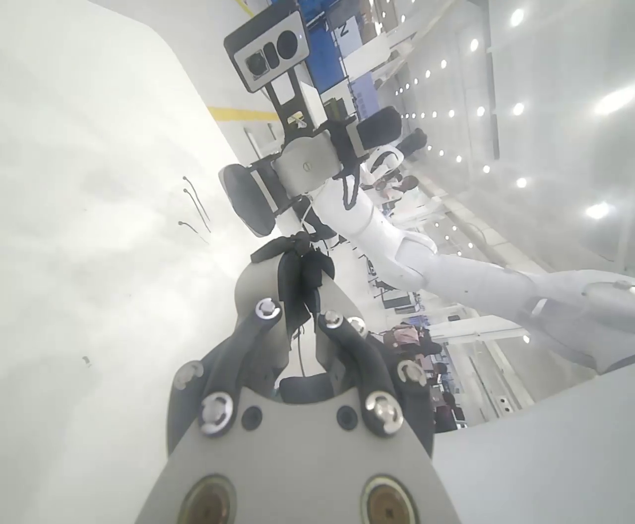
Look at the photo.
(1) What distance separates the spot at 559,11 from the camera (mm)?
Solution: 3011 millimeters
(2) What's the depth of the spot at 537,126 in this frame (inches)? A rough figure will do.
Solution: 145 inches
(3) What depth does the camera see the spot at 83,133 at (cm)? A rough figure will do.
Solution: 29 centimeters
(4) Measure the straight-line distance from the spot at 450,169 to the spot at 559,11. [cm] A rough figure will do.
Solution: 293 centimeters
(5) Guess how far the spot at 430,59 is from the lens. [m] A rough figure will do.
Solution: 5.32 meters
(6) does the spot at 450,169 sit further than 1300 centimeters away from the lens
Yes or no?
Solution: no
